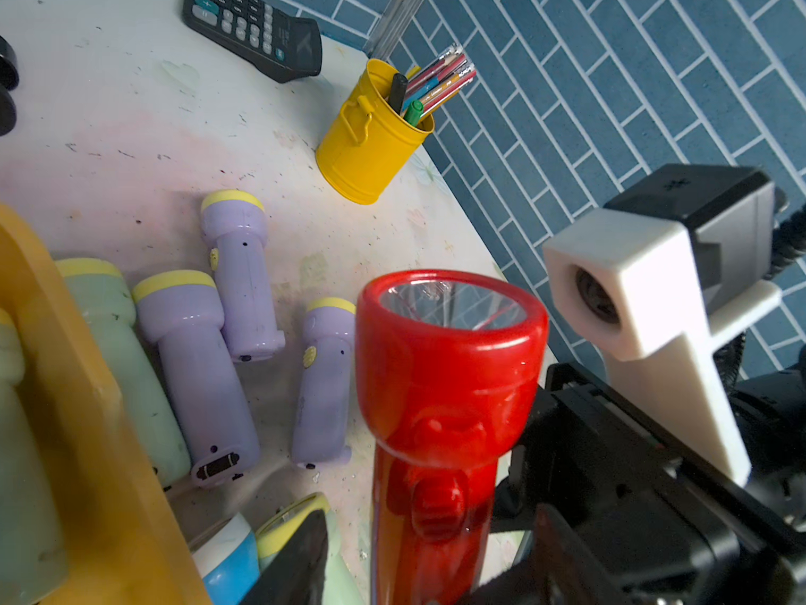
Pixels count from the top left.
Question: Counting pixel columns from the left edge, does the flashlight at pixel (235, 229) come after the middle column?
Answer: no

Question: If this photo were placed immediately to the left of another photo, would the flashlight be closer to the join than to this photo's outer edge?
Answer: no

